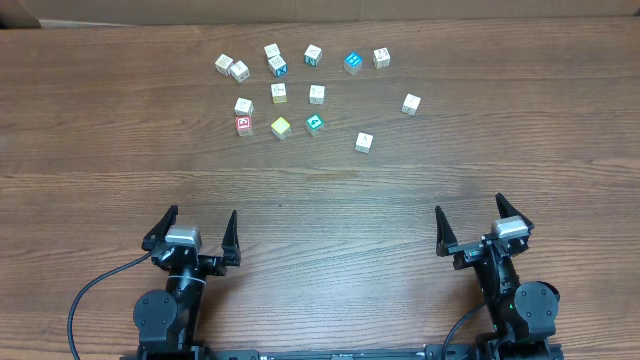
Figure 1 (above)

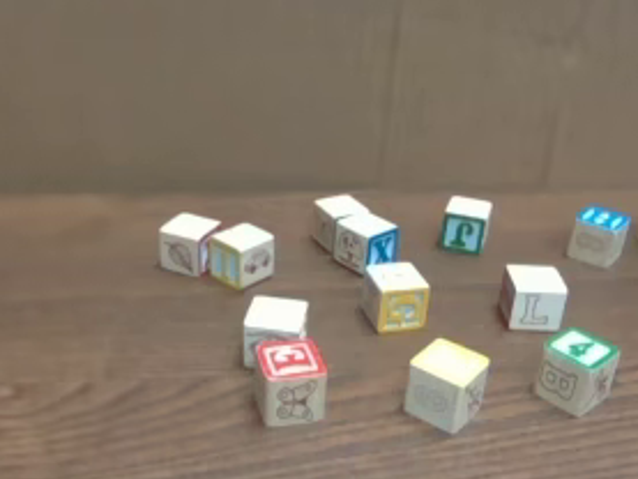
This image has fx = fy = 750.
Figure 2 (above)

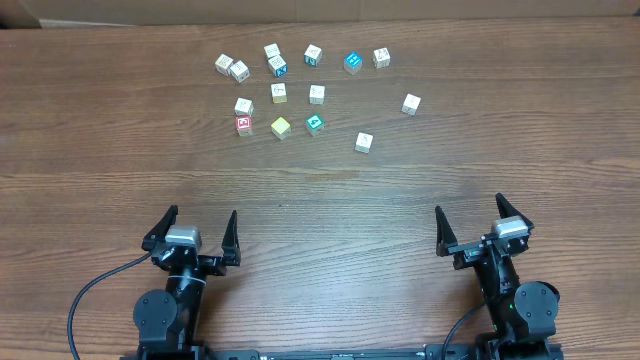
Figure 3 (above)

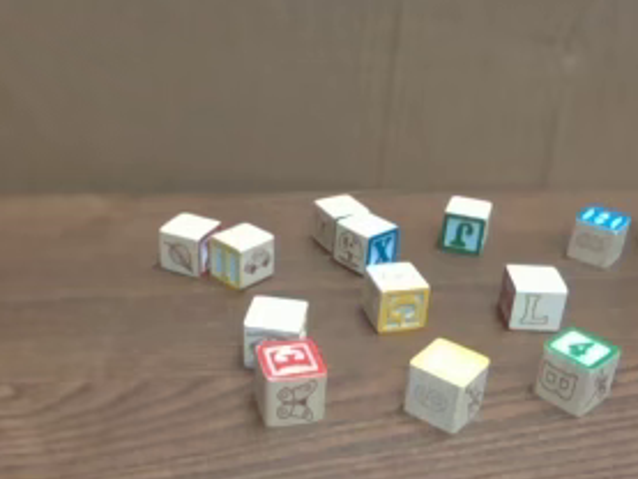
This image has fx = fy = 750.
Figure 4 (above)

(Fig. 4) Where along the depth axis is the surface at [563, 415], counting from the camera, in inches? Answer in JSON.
{"result_in": 15.2}

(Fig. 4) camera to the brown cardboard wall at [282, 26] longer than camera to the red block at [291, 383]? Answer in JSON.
{"result": true}

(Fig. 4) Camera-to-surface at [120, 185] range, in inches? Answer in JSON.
{"result_in": 24.5}

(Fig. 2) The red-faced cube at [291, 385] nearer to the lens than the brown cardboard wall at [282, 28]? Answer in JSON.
{"result": true}

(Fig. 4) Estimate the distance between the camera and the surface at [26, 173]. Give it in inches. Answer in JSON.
{"result_in": 24.0}

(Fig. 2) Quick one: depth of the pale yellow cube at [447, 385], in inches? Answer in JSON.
{"result_in": 14.1}

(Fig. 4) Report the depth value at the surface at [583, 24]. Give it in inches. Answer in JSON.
{"result_in": 24.2}

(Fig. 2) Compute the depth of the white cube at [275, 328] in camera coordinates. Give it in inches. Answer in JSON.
{"result_in": 15.4}

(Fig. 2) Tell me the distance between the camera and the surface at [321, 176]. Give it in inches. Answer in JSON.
{"result_in": 25.2}

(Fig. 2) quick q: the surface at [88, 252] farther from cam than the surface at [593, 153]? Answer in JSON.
{"result": false}

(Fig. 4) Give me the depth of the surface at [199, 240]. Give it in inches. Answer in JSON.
{"result_in": 18.8}

